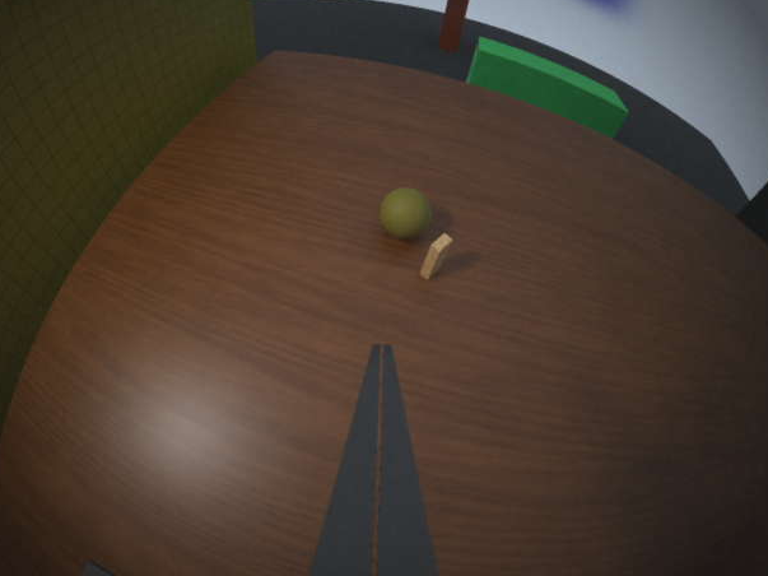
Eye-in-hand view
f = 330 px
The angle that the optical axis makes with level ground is 61°.
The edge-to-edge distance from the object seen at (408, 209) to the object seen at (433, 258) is 2.7 cm.
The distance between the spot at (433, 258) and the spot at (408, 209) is 5.7 cm.
